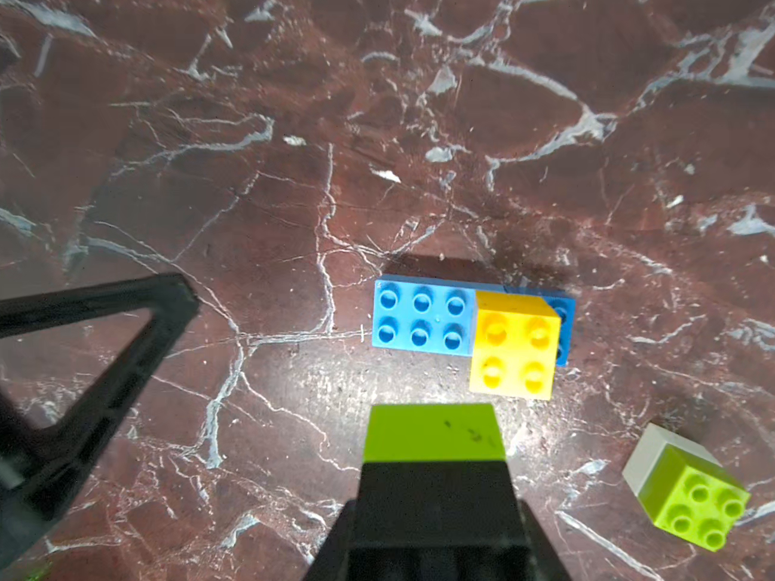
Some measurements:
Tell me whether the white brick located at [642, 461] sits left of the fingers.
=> no
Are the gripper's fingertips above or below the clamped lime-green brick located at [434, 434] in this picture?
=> In the picture, the gripper's fingertips are below the clamped lime-green brick located at [434, 434].
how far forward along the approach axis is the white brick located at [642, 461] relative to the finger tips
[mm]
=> 90 mm along the approach axis.
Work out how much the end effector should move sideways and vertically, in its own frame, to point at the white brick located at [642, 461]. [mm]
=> Move 108 mm to the right and 82 mm down.
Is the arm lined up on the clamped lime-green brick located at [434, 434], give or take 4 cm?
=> yes
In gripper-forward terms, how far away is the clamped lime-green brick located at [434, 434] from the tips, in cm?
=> Roughly 0.8 cm ahead of the tips.
